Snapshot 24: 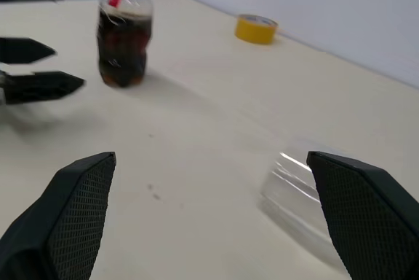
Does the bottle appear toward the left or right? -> left
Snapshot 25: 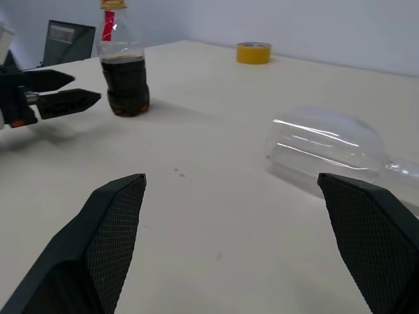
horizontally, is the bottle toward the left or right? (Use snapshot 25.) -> left
